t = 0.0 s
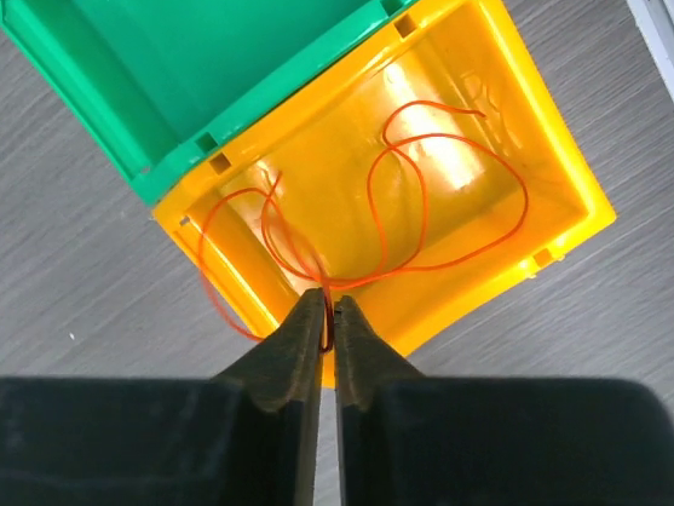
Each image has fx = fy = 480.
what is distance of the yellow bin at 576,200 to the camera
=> The depth is 20.0 cm.
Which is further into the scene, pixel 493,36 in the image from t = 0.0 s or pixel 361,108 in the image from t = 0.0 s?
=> Pixel 361,108 in the image from t = 0.0 s is the farther one.
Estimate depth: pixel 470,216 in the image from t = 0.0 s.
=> That's 27.2 cm.
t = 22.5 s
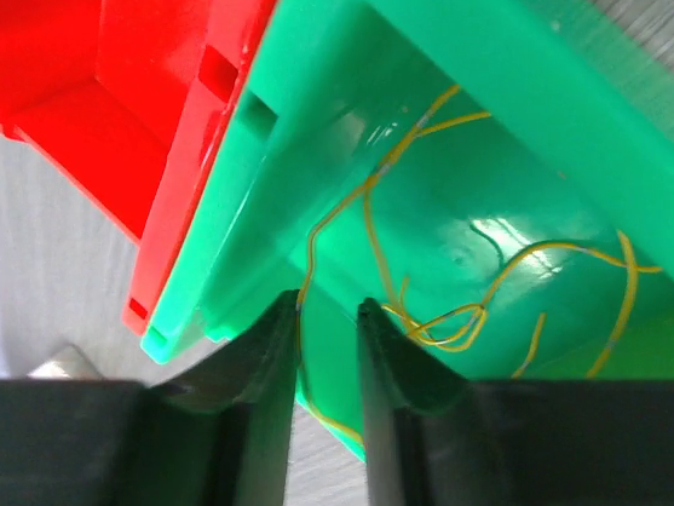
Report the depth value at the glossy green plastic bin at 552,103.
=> Estimated at 5.8 cm.
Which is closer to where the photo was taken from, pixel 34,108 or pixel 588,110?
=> Should be pixel 588,110.
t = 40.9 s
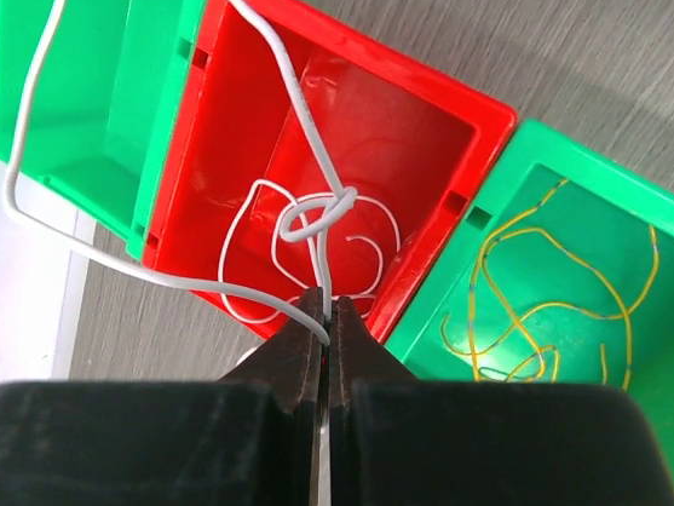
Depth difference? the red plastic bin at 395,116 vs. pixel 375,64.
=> It's 7.9 cm farther away.
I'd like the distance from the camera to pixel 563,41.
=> 20.1 cm.
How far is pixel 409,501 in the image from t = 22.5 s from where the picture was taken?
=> It's 6.4 cm away.
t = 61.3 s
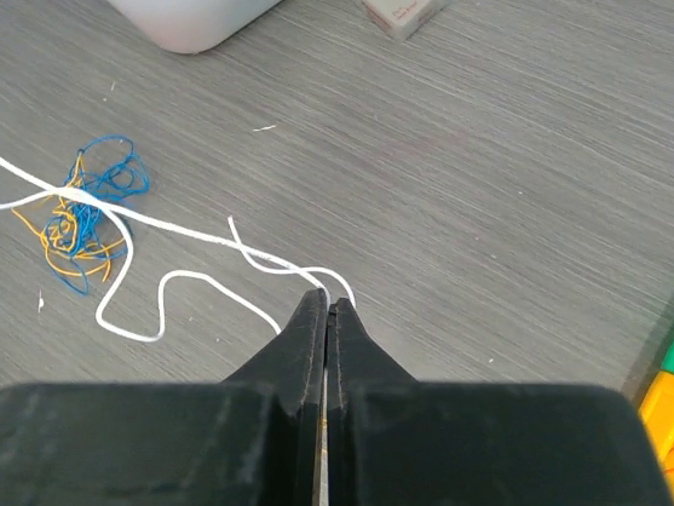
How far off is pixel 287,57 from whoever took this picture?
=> Close to 48.8 cm.
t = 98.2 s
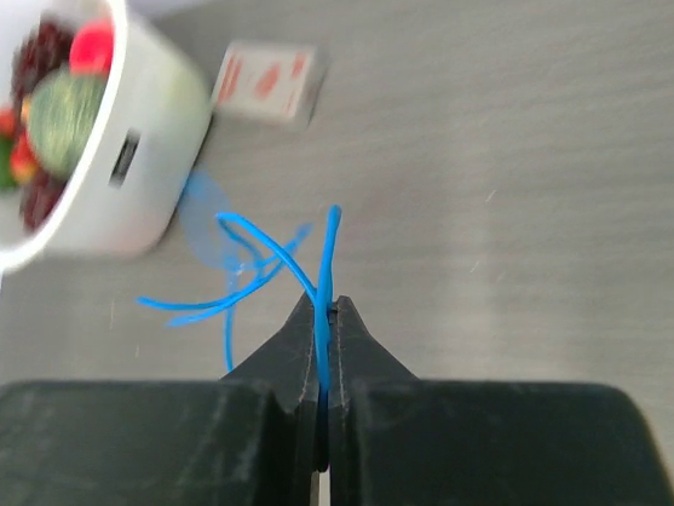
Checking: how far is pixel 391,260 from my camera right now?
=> Approximately 40.7 cm.
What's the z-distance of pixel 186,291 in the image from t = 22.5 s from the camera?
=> Approximately 12.3 cm.
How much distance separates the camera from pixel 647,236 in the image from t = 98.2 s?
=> About 32.4 cm.
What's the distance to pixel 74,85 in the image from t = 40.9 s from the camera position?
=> 27.6 cm, roughly.
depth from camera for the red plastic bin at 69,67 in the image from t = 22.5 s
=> 19.6 cm, roughly.
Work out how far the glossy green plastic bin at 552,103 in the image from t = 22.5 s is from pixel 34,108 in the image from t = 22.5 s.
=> Best guess: 21.1 cm.
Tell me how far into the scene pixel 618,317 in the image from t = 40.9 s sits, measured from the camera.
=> Maybe 22.3 cm.
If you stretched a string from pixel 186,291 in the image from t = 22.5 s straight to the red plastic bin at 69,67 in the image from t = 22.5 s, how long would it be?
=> approx 13.6 cm
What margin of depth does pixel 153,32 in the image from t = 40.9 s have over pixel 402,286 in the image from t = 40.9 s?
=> Estimated 9.7 cm.
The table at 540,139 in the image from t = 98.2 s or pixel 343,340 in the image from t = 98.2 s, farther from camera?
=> The table at 540,139 in the image from t = 98.2 s lies farther out.
